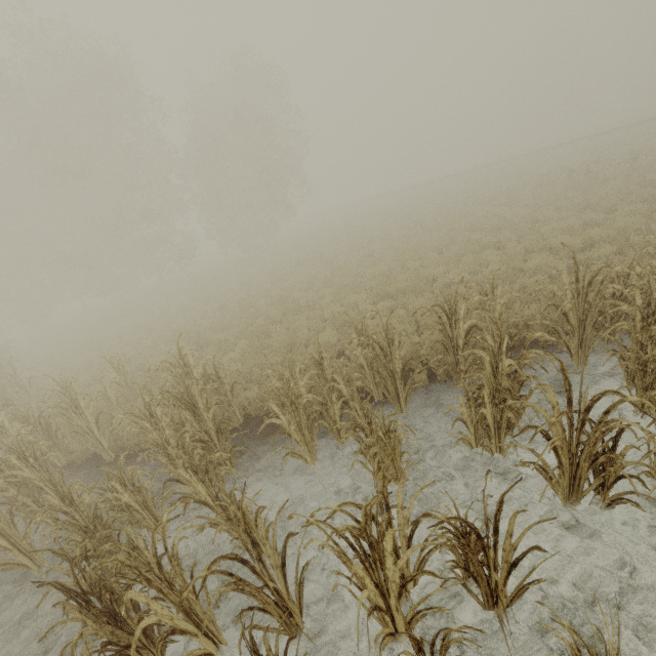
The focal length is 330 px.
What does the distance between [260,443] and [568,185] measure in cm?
1828

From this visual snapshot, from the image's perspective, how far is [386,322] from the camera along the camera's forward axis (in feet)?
15.9

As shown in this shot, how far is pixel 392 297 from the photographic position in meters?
9.96

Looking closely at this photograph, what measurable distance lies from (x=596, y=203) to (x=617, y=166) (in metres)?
7.08

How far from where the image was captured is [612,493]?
367cm

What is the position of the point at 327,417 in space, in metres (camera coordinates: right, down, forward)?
(-0.01, 1.39, 5.09)

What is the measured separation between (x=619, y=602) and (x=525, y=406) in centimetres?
191

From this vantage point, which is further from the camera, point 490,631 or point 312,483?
point 312,483

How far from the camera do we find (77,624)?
407cm

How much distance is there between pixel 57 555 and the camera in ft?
11.0

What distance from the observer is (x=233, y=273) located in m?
23.0

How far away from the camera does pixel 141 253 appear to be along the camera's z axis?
25.6 m

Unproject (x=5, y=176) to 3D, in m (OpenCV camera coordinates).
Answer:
(-22.11, -10.37, 22.50)

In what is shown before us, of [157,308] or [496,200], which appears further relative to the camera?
[157,308]

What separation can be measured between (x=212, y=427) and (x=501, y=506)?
4.08 meters

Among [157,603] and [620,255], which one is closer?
[157,603]

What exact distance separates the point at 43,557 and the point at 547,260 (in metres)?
11.6

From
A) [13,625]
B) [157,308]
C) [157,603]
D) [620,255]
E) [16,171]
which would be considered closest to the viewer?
[157,603]

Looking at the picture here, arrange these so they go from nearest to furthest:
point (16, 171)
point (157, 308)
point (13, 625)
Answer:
point (13, 625) < point (157, 308) < point (16, 171)

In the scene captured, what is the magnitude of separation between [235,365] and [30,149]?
22.0 metres

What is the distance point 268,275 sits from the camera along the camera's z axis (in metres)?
18.0
